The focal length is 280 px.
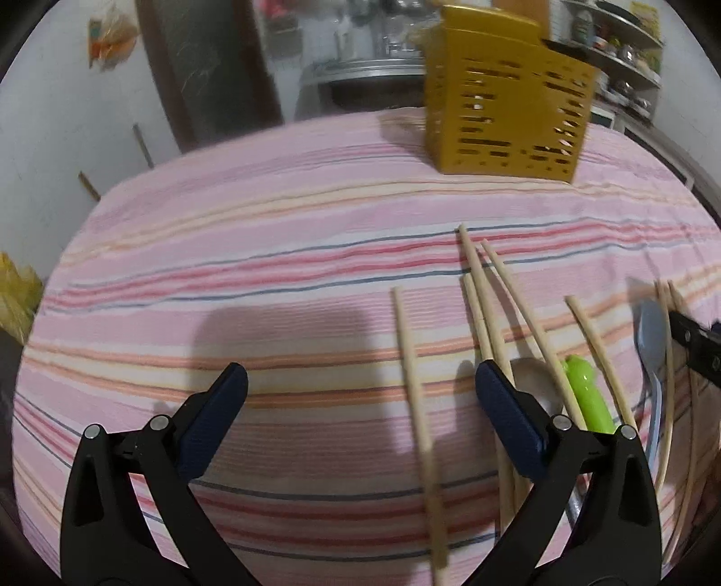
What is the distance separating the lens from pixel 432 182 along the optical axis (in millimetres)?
206

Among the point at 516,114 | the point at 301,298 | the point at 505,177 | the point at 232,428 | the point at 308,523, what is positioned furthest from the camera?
the point at 505,177

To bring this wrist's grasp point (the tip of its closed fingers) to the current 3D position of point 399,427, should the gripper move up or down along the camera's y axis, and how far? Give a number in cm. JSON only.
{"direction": "down", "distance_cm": 2.3}

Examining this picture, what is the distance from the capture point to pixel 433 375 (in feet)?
0.380

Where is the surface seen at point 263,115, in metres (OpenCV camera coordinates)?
(-0.525, -0.928, 1.232)

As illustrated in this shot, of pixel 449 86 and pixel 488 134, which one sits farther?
pixel 488 134

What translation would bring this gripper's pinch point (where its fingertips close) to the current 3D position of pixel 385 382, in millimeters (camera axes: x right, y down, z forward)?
(11, 7, -14)

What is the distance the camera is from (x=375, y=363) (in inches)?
4.82

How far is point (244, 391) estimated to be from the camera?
3.85 inches

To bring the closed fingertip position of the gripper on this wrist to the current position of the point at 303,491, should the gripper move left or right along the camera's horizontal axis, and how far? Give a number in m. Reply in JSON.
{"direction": "left", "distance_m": 0.022}

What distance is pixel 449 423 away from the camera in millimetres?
102

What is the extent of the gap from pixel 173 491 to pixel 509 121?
278mm

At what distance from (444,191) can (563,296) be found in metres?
0.115

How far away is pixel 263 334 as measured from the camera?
136 millimetres

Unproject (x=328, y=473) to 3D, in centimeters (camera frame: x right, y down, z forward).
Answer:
(-1.3, 7.4, 9.2)

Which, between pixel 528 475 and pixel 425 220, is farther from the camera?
pixel 425 220

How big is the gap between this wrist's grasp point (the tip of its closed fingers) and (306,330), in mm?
30

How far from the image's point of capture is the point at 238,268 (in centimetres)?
16.6

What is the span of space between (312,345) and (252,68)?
152.8 centimetres

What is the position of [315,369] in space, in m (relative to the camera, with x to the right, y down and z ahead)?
(-0.021, 0.038, 0.123)

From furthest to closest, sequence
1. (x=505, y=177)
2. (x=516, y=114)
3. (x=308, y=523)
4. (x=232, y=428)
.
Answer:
(x=505, y=177), (x=516, y=114), (x=232, y=428), (x=308, y=523)

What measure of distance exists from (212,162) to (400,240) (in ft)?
0.894

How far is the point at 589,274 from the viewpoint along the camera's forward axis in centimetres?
13.5

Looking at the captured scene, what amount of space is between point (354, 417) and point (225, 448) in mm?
62

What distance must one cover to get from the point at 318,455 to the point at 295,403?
0.026m

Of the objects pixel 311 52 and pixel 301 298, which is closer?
pixel 301 298

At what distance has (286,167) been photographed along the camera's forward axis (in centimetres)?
24.2
